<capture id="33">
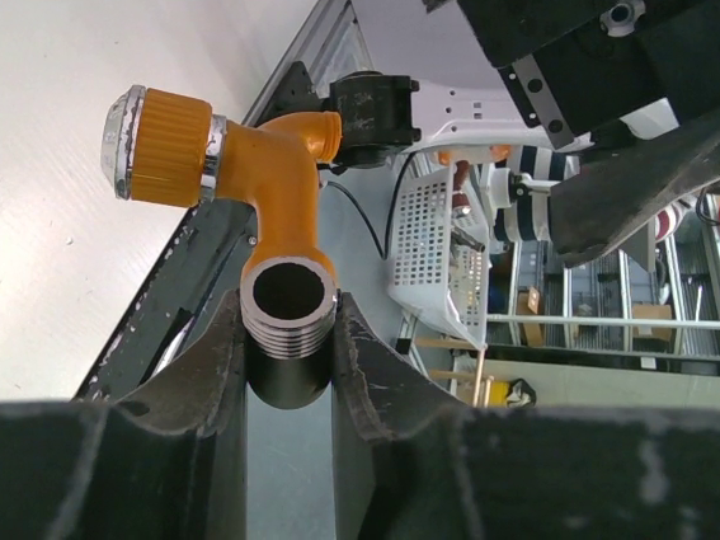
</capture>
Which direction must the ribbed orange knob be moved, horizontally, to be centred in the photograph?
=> Right.
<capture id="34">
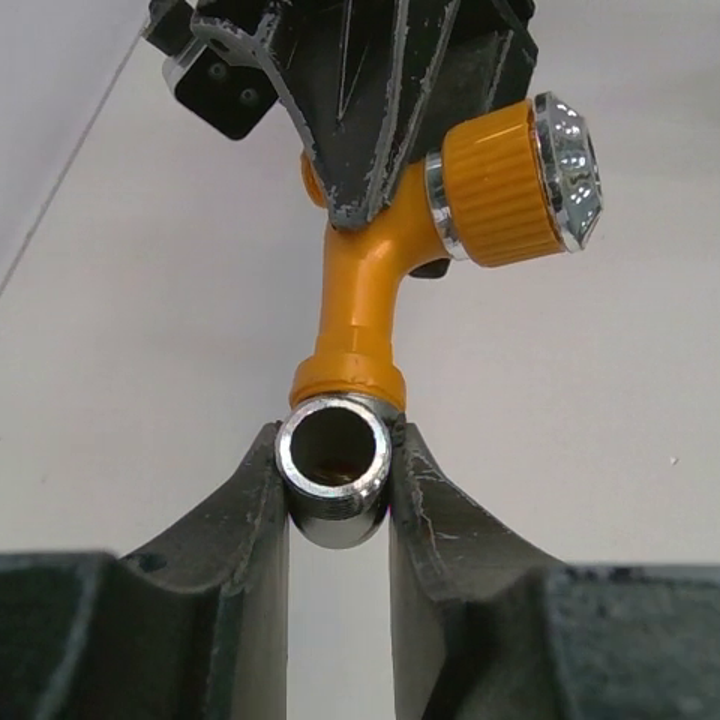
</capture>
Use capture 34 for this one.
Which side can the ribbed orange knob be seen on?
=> Right.
